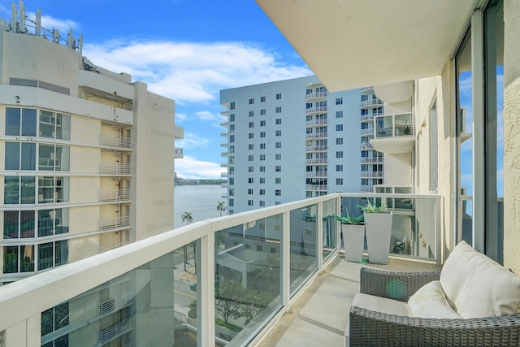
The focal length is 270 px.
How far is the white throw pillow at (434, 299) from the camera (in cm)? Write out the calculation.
Edges: (410, 316), (460, 316)
Real size ≈ 26.0 cm
Apparent size = 460 − 410 = 50 px
Depth = focal length × real size ÷ apparent size = 270 × 26.0 ÷ 50 = 140.4 cm
